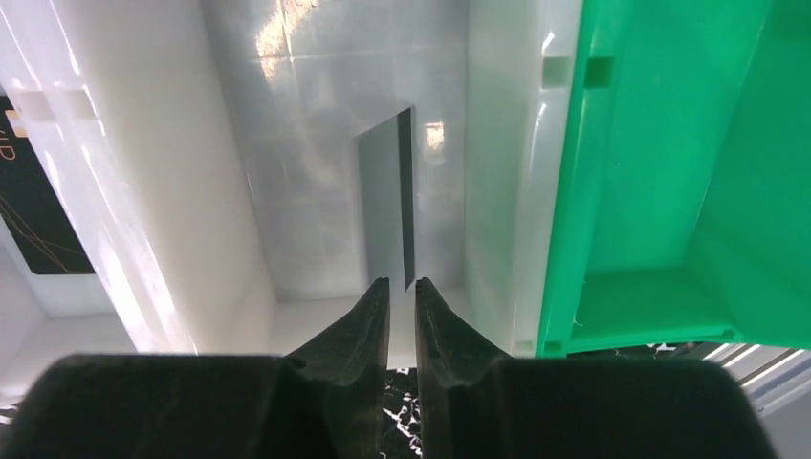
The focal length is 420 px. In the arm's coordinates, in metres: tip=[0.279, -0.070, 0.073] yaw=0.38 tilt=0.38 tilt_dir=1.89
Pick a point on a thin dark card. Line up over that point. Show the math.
Thin dark card: at (32, 210)
Where the gripper would land: (397, 217)
Gap right in the image: about -0.165 m
Gap up in the image: about 0.008 m
Image right, in the arm's axes = (cos(yaw), sin(yaw)) = (cos(0.38), sin(0.38)) = (0.929, 0.371)
Image up, in the arm's axes = (-sin(yaw), cos(yaw)) = (-0.371, 0.929)
Move = gap right * image right + gap up * image up = -0.165 * (0.929, 0.371) + 0.008 * (-0.371, 0.929) = (-0.156, -0.054) m
New position = tip + move = (0.279, -0.070) + (-0.156, -0.054) = (0.123, -0.124) m
Length of the move = sqrt((-0.156)^2 + (-0.054)^2) = 0.165 m
Lined up before the move (within 0.02 m)? 0.165 >= 0.02, so no
